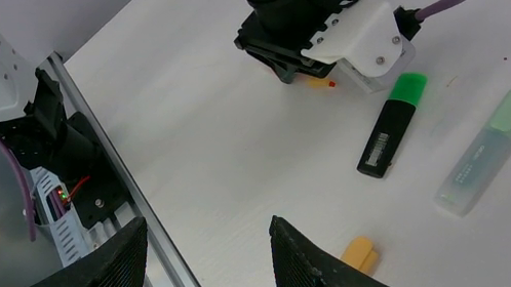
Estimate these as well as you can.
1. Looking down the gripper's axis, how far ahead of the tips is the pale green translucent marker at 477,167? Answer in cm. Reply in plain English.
Only counting the approach direction, the pale green translucent marker at 477,167 is forward of the fingertip plane by 12.0cm.
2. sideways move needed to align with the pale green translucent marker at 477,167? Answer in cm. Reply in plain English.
Relative to the jaws, the side-to-side position of the pale green translucent marker at 477,167 is 20.9cm to the right.
